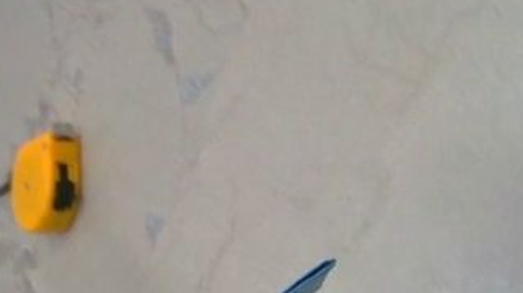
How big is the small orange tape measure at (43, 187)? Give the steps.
Physical size: about 6.6 cm
Edge pixels: (19, 226), (77, 136)
Size in pixels = sqrt((77 - 19)^2 + (226 - 136)^2) = 107 px
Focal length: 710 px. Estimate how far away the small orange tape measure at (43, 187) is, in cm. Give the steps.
Depth = focal length * physical size / size in pixels = 710 * 6.6 / 107 = 43.8 cm
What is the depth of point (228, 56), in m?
0.30
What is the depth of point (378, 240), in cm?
23.7
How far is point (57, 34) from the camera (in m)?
0.45
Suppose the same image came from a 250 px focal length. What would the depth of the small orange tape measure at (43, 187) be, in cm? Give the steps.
Depth = focal length * physical size / size in pixels = 250 * 6.6 / 107 = 15.4 cm
